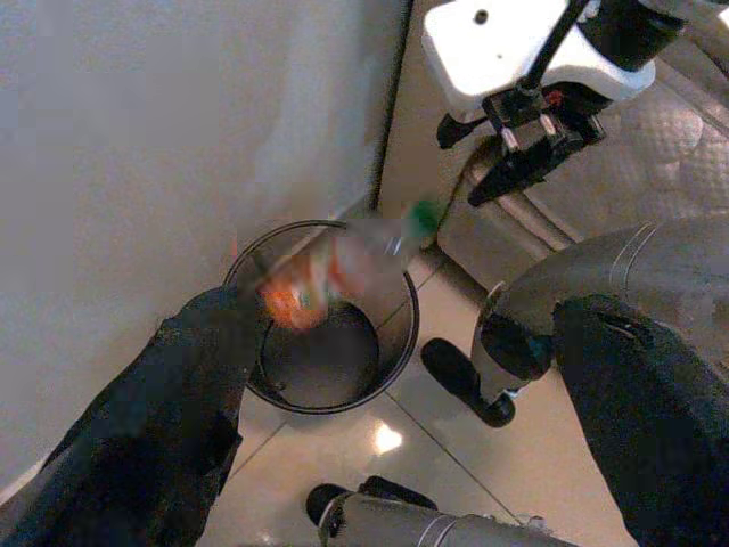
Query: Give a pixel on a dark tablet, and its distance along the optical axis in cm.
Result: Not in the image.
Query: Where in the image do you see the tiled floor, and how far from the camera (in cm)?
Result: (x=343, y=455), 79 cm
